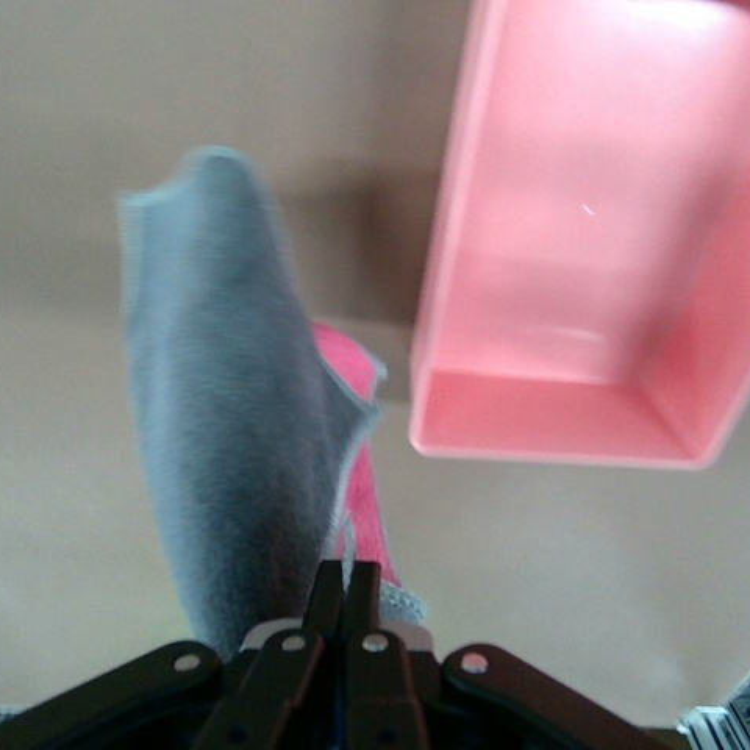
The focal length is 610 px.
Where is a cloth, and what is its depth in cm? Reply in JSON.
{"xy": [252, 428], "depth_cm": 16.9}
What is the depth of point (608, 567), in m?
0.694
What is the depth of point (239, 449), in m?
0.164
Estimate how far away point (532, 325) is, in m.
0.506
